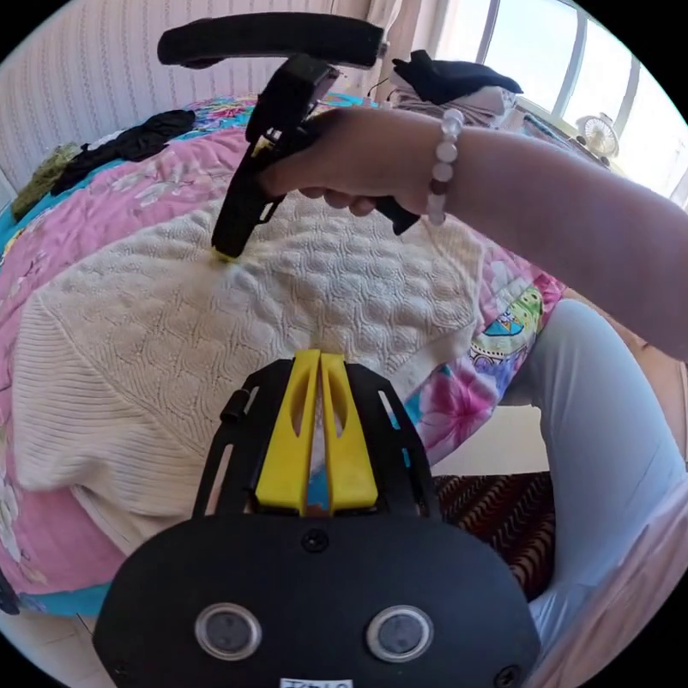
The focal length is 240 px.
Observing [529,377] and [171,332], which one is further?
[529,377]

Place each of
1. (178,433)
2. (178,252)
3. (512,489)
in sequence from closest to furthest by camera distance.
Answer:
(178,433) < (178,252) < (512,489)

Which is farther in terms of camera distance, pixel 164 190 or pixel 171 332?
pixel 164 190

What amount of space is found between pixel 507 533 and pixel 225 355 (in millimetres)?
509

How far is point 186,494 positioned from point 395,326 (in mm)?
249

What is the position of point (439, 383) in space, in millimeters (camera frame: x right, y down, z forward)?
(110, 45, 263)

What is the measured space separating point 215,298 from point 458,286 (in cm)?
28.4

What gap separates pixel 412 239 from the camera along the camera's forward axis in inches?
12.31

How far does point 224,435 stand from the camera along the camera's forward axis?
72mm

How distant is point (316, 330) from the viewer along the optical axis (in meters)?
0.223

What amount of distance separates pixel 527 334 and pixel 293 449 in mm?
426

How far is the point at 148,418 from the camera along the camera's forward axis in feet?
0.530

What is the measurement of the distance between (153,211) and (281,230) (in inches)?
10.63

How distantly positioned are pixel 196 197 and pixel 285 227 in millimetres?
232

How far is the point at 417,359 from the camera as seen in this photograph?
0.811 feet

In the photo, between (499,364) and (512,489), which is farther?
(512,489)

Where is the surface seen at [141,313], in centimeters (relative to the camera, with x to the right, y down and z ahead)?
(-21.5, -3.5, 20.1)

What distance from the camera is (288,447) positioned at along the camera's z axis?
72mm

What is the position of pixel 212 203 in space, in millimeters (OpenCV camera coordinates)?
(-221, -245, 337)

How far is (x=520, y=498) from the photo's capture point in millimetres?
337

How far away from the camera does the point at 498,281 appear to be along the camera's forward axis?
34.5 cm

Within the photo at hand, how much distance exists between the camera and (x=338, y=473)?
0.066m

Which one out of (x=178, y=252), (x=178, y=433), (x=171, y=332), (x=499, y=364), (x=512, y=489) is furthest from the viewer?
(x=512, y=489)
